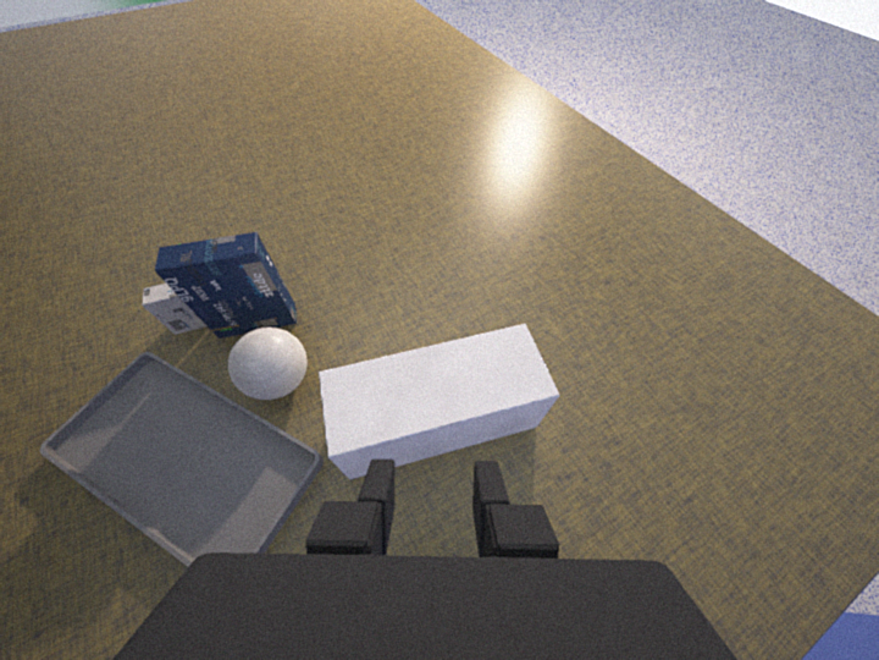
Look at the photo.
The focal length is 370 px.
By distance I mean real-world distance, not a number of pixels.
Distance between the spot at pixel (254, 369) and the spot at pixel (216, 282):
9.0 cm
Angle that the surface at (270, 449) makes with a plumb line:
90°
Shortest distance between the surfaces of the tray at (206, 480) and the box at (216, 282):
4.7 cm
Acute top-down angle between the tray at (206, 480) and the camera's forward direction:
63°
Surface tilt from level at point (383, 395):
0°
